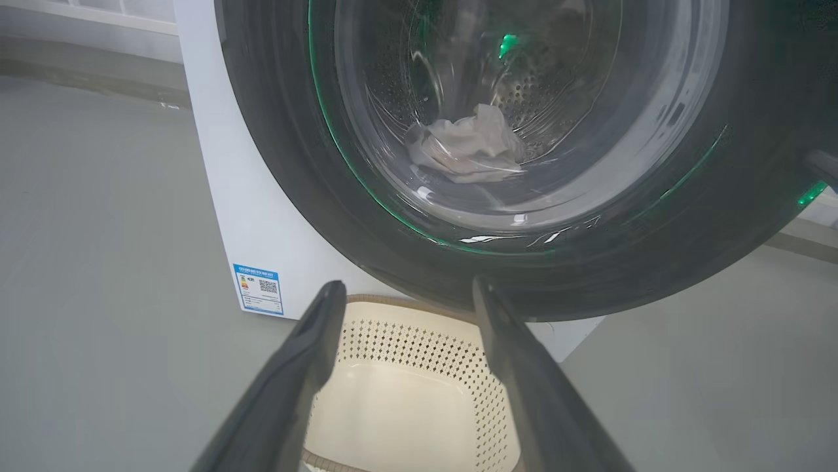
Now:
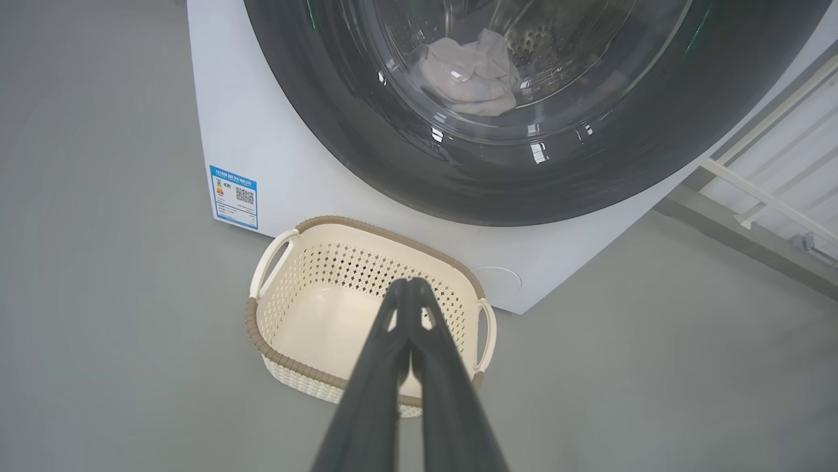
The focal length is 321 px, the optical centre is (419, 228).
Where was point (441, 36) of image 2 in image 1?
[435, 110]
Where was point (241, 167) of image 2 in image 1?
[262, 261]
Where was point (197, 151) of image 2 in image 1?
[220, 243]
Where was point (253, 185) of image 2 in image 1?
[274, 276]
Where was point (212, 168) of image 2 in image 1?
[235, 266]
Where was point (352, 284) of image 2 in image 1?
[381, 357]
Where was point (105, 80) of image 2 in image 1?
[131, 188]
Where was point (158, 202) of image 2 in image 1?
[188, 299]
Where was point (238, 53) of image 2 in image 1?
[250, 165]
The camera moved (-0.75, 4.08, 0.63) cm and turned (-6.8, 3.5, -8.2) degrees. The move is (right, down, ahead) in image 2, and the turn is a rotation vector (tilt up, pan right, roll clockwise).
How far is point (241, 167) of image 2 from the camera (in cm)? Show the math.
Match in image 1: (262, 261)
Lens distortion: small
Without the rotation = (262, 261) rotated by (6.8, -3.5, 8.2) degrees = (237, 199)
Shift in y = 199 − 167 = 32 px
Pixels from centre = 199 − 228 = -29 px
Depth = (focal length × move down − pixels from centre × move ahead) / shift = (321 × 4.08 − (-29) × 0.63) / 32 = (1309.68 − (-18.27)) / 32 = 1327.95 / 32 = 41.5 cm
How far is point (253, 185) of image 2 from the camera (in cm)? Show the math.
Match in image 1: (274, 276)
Lens distortion: small
Without the rotation = (274, 276) rotated by (6.8, -3.5, 8.2) degrees = (248, 216)
Shift in y = 216 − 185 = 31 px
Pixels from centre = 216 − 228 = -12 px
Depth = (focal length × move down − pixels from centre × move ahead) / shift = (321 × 4.08 − (-12) × 0.63) / 31 = (1309.68 − (-7.56)) / 31 = 1317.24 / 31 = 42.5 cm
